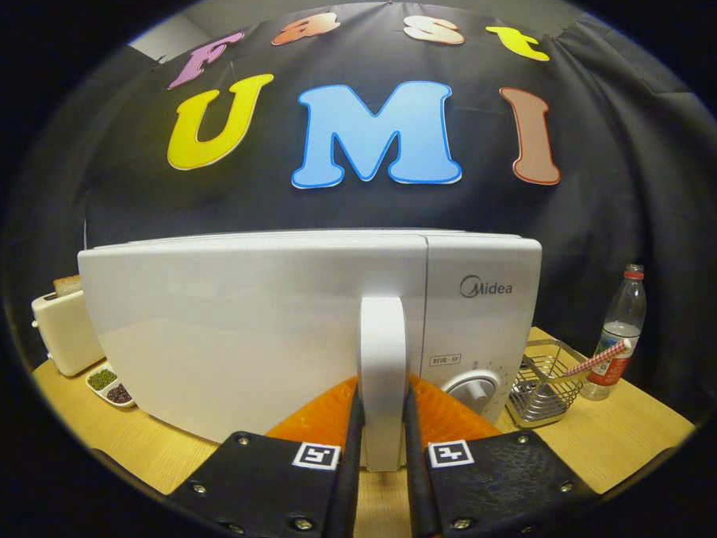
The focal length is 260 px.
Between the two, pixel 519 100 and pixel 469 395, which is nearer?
pixel 469 395

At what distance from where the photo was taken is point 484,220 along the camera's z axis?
0.460m

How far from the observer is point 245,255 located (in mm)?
120

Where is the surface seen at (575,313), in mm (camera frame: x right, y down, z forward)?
(499, 118, 438)

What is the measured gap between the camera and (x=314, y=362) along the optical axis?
128 millimetres

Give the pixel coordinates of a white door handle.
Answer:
(384, 375)

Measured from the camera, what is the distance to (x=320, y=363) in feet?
0.419

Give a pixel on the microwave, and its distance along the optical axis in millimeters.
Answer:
(251, 328), 126 millimeters

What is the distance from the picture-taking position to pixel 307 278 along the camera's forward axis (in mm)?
120

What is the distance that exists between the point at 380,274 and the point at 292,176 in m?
0.458

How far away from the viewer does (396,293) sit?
4.66 inches

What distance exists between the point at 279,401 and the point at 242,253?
102mm

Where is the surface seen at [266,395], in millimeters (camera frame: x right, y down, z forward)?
(-58, 88, 134)

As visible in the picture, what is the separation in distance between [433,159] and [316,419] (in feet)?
1.682

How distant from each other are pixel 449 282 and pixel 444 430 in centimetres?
7.6

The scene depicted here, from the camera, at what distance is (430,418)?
87mm

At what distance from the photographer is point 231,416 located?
0.144m

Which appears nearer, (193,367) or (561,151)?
(193,367)
